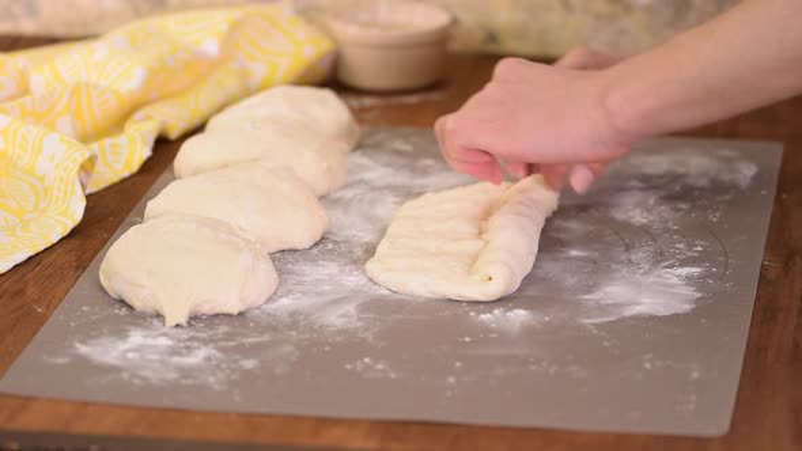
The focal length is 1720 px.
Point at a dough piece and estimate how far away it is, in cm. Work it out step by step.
Location: (464, 241)
Opposite edges: (369, 275), (556, 205)
Apparent size = √((556 - 369)² + (275 - 205)²) = 200 px
Actual size ≈ 15.0 cm
Distance = focal length · actual size / apparent size = 1720 · 15.0 / 200 = 129.0 cm
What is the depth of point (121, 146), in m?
1.46
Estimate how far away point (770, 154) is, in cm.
149.7
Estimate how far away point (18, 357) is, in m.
1.16
